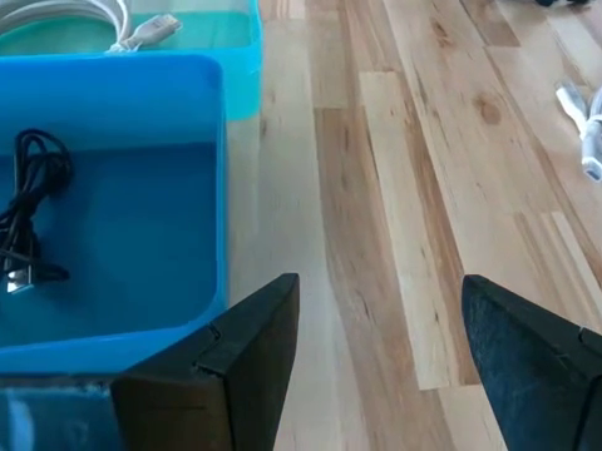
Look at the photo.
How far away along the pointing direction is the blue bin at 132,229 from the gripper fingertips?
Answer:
15.1 centimetres
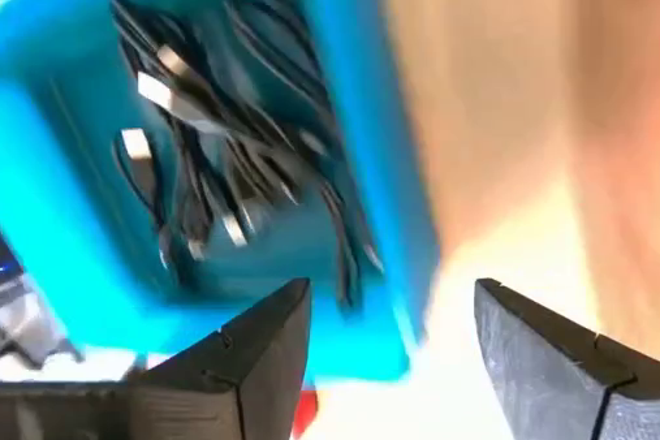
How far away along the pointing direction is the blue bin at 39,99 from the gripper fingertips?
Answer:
18.4 centimetres
